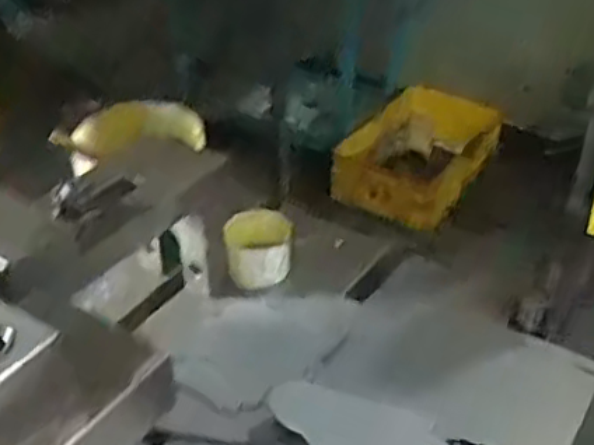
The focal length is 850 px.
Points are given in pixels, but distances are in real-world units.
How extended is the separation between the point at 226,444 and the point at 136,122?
1.156ft

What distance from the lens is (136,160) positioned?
0.853 metres

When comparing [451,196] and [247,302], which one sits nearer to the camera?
[247,302]

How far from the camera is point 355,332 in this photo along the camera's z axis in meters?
0.745

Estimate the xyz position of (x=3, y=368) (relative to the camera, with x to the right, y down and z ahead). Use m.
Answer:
(-0.170, 0.085, 0.490)

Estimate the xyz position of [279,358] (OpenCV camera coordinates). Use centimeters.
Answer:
(-1.5, 11.9, 73.9)

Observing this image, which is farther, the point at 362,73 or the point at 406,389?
the point at 362,73

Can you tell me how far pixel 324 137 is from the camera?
97.37 inches

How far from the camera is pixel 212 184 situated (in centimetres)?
84.4

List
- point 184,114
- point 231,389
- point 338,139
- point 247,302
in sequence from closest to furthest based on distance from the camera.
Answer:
1. point 231,389
2. point 247,302
3. point 184,114
4. point 338,139

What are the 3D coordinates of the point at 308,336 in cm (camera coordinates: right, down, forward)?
(1.1, 10.2, 75.9)

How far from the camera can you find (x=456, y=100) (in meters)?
2.515

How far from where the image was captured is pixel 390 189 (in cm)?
253.8

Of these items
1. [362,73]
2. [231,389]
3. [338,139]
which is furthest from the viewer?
[338,139]

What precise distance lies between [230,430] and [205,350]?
83 millimetres

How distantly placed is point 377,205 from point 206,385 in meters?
1.968

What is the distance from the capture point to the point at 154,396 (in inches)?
22.17

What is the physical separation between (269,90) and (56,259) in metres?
1.080

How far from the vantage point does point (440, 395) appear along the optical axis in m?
0.735

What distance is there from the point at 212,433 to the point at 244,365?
7.0 cm

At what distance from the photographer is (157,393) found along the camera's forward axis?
0.564 m

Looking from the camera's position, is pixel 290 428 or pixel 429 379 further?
pixel 429 379

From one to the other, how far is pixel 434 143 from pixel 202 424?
6.681 feet
